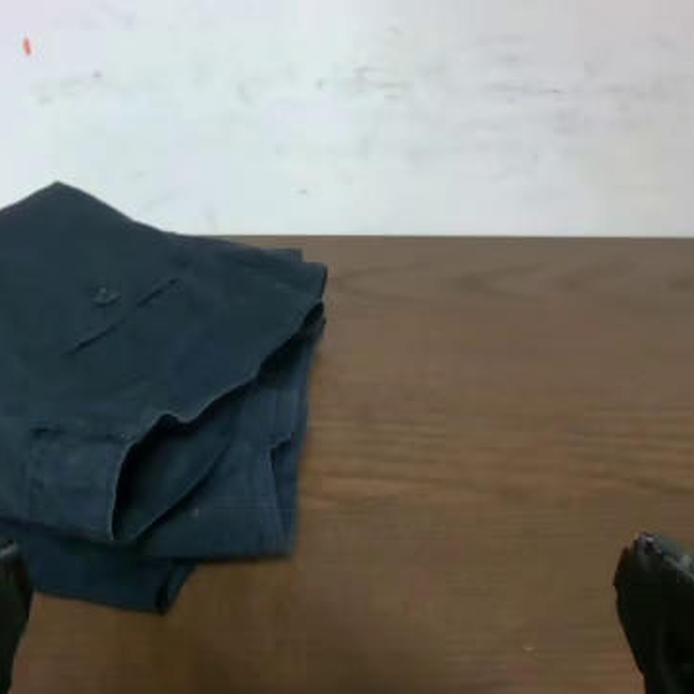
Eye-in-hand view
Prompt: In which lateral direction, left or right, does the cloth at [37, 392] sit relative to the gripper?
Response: left

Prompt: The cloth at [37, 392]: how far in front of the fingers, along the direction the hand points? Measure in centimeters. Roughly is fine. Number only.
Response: 17

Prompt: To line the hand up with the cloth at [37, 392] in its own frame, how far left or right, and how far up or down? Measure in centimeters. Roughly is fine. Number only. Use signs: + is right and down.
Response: [-13, 7]

